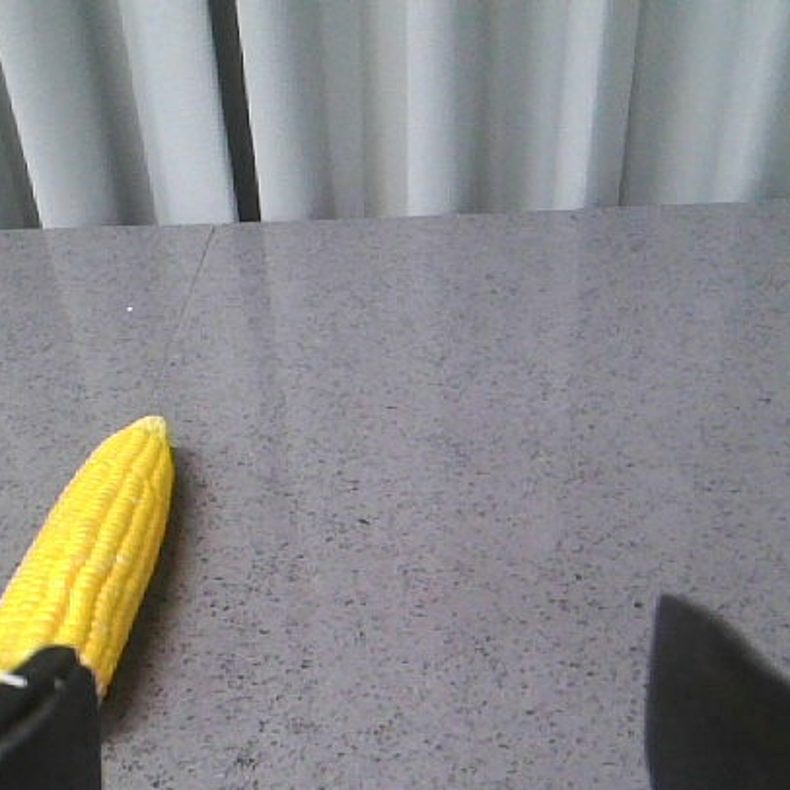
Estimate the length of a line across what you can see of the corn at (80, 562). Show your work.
Real size ≈ 4.6 cm
Opposite edges: (31, 543), (145, 588)
Size in pixels = √((145 - 31)² + (588 - 543)²) = 123 px
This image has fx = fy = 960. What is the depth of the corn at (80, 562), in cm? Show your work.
Depth = focal length × real size / size in pixels = 960 × 4.6 / 123 = 35.9 cm
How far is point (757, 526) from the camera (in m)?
0.43
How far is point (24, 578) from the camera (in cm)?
35.2
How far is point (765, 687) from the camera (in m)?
0.10
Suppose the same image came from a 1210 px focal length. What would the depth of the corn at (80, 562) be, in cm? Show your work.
Depth = focal length × real size / size in pixels = 1210 × 4.6 / 123 = 45.3 cm
